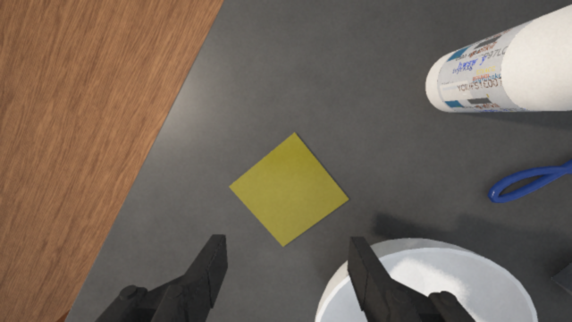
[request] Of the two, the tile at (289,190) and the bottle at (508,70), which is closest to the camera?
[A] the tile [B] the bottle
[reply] B
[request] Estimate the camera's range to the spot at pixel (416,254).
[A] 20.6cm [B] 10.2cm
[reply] A
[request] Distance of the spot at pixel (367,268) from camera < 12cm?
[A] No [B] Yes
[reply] B
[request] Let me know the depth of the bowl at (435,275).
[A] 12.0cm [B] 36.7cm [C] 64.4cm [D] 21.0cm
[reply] D
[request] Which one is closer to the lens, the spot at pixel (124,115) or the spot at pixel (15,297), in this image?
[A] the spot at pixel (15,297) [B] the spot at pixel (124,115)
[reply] B
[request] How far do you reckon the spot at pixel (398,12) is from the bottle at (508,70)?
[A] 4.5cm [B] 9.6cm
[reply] B
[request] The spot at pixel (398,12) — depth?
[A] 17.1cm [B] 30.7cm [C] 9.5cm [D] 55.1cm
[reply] A
